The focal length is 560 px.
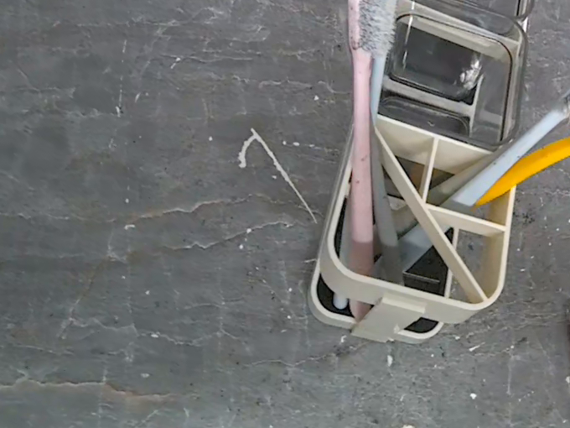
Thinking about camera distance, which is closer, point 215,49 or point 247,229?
point 247,229

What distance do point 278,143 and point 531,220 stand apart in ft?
0.581

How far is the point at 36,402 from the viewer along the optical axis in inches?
13.02

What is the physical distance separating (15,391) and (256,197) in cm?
14.4

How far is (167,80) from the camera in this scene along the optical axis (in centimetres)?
38.5

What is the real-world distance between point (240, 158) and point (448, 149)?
0.519ft

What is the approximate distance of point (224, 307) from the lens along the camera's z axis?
0.345 meters

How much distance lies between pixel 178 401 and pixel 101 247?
0.293 ft

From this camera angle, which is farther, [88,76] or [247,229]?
[88,76]

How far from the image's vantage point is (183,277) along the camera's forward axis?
0.349 m

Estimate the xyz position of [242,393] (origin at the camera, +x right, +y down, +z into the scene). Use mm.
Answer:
(-18, 89, 332)

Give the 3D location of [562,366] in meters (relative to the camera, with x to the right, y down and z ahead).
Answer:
(0.177, 0.093, 0.336)

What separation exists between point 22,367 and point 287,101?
0.194 m

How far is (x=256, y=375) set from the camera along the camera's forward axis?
33.4 cm

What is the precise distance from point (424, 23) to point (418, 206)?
0.105 m

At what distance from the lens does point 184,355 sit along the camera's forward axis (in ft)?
1.107

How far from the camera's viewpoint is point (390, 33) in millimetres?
197

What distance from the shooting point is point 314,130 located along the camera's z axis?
0.379m

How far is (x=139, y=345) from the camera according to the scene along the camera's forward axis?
1.112ft

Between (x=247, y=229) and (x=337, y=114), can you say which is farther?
(x=337, y=114)

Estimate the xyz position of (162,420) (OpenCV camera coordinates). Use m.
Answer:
(-0.056, 0.097, 0.328)
